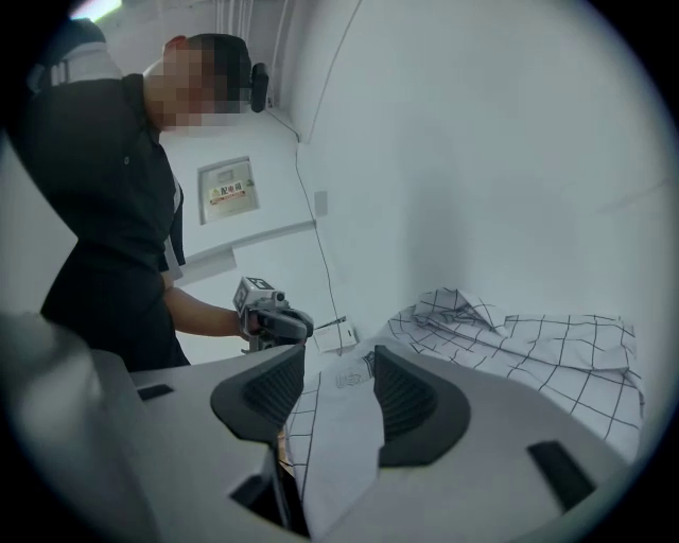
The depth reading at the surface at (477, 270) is 15.3 in.
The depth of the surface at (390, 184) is 23.7 in.
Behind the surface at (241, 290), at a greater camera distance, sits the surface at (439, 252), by 7.6 in.
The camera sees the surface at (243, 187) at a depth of 45.8 in.
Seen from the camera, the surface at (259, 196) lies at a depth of 45.9 in.
